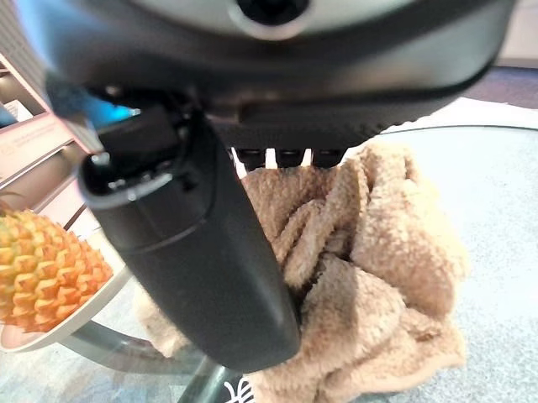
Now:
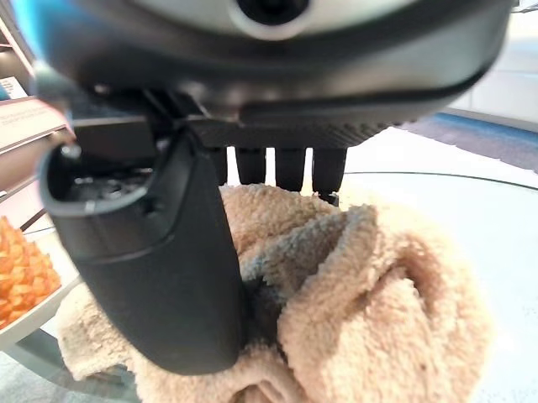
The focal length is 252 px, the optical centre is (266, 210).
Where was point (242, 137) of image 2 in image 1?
on the gripper
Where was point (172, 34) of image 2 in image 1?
on the gripper
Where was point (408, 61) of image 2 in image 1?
on the gripper
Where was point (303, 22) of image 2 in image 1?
on the gripper
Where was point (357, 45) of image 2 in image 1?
on the gripper
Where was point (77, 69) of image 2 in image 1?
on the gripper
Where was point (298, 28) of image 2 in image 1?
on the gripper
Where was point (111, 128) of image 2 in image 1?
moved
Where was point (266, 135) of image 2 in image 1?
on the gripper
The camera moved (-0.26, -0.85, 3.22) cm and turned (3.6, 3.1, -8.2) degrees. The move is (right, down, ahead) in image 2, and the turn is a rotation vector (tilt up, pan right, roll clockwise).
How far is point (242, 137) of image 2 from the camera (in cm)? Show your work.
In image 1: it moves with the camera, so can't triangulate
Depth ≈ 7.5 cm
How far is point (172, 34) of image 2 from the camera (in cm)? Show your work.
In image 1: it moves with the camera, so can't triangulate
Depth ≈ 4.2 cm
